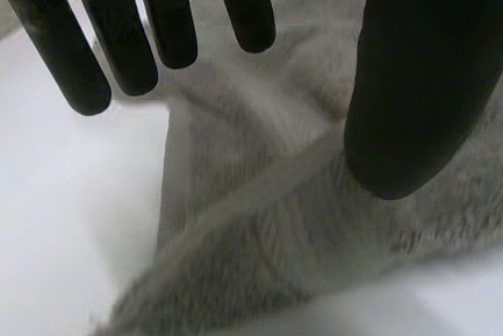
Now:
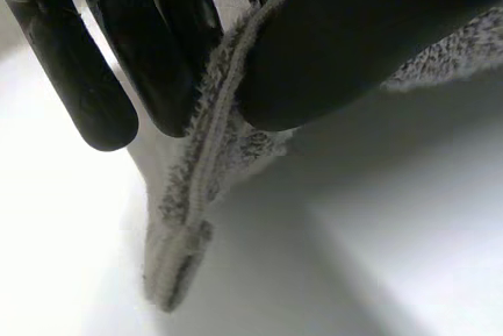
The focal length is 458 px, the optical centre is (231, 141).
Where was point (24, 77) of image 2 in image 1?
out of view
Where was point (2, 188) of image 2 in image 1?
out of view
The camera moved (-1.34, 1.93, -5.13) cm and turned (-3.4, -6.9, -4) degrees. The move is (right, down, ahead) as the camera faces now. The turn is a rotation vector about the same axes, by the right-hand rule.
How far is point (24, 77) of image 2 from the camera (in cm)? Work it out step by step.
Same point in image 1: out of view, so can't triangulate
Depth ≈ 59.7 cm
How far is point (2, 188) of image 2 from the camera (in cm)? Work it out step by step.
Same point in image 1: out of view, so can't triangulate
Depth ≈ 43.3 cm
